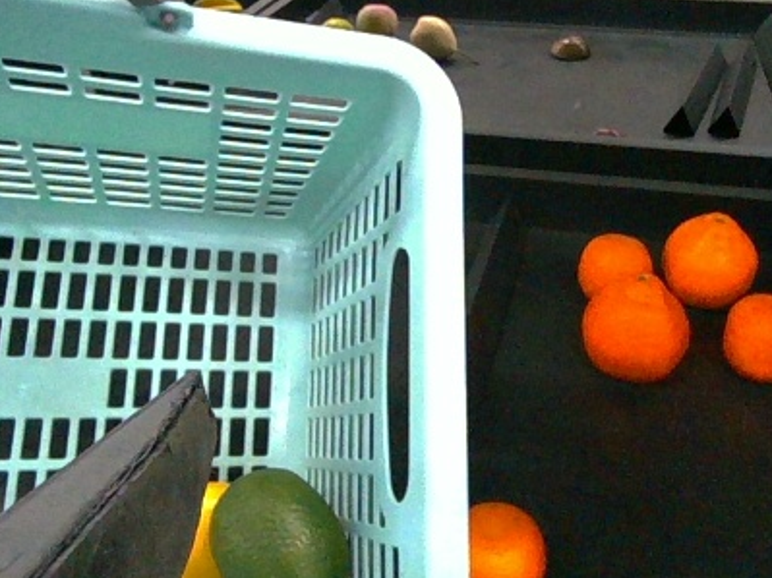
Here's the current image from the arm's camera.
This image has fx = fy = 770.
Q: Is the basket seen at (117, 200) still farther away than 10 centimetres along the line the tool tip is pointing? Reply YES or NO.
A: YES
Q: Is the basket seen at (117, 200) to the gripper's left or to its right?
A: left
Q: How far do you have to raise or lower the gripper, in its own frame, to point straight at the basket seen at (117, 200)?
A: 13.6 centimetres down
